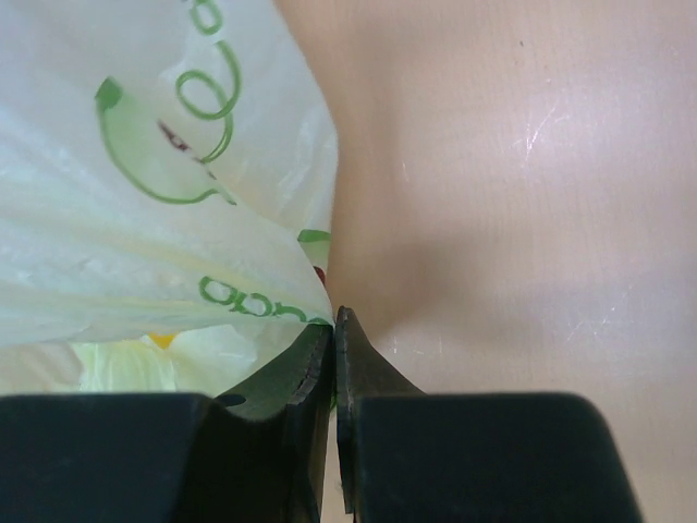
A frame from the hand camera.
Operator: Estimate the camera's range to the spot at (x=386, y=315). Reply in plain English.
Robot: Roughly 20.5 centimetres.
Operator: In terms of depth, which comes first from the camera: the spot at (x=542, y=351) or the plastic bag at (x=142, y=251)? Reply in plain English.
Robot: Should be the plastic bag at (x=142, y=251).
Operator: How far would I have to move to get from the plastic bag at (x=142, y=251) to the spot at (x=543, y=166) in a straight line? Reply in plain English.
Robot: Roughly 16.1 centimetres in a straight line.
Operator: What's the depth to the spot at (x=557, y=351)? Reply in plain English.
Robot: It's roughly 18.2 centimetres from the lens.
Operator: Estimate the distance from the camera to the spot at (x=410, y=112). Reply in plain English.
Robot: It's 19.0 centimetres away.
